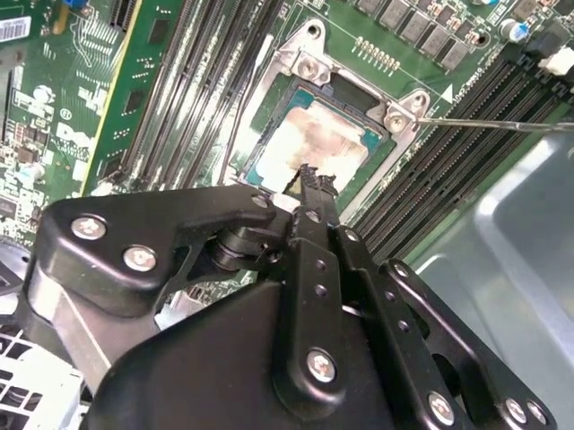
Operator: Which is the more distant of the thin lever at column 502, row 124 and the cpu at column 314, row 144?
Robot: The cpu
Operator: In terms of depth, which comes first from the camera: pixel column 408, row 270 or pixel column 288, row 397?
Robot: Pixel column 288, row 397
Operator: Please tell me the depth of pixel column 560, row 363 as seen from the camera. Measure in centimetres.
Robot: 12.4 centimeters
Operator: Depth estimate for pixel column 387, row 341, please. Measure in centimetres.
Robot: 7.9 centimeters
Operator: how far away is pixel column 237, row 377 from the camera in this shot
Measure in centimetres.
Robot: 6.0 centimeters
